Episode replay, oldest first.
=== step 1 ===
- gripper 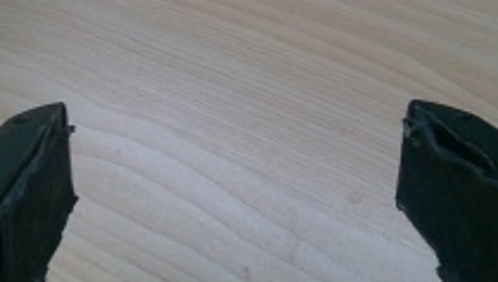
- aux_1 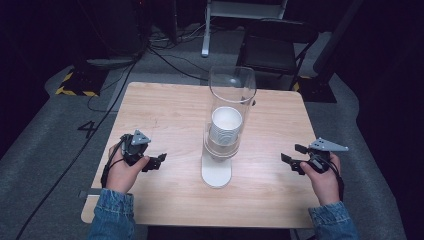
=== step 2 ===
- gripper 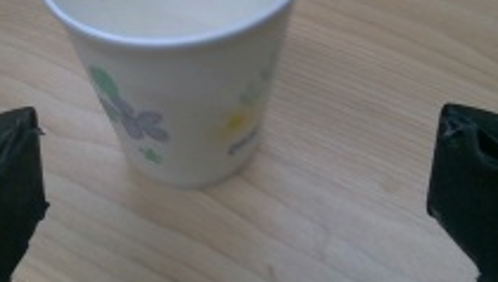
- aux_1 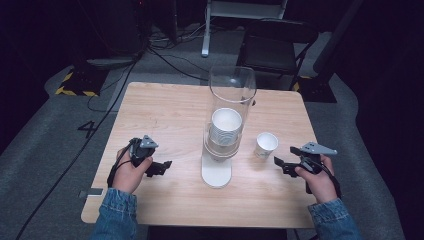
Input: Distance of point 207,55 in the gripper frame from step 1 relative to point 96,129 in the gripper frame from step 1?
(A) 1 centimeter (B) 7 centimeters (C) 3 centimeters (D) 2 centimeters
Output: (B) 7 centimeters
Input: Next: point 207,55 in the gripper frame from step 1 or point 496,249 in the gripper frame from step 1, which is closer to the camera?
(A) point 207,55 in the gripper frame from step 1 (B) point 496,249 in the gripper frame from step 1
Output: (B) point 496,249 in the gripper frame from step 1
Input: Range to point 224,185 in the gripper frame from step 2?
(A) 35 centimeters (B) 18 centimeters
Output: (B) 18 centimeters
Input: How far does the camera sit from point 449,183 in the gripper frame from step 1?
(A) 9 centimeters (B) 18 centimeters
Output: (A) 9 centimeters
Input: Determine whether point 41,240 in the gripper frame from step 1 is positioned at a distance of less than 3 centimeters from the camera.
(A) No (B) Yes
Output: (A) No
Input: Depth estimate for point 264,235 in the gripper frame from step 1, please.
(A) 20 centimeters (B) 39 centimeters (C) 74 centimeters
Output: (A) 20 centimeters
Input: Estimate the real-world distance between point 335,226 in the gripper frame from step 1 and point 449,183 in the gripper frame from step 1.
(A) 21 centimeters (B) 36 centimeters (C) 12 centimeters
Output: (C) 12 centimeters
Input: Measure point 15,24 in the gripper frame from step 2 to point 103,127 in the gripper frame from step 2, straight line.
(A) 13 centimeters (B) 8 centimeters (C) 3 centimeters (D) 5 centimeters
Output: (B) 8 centimeters
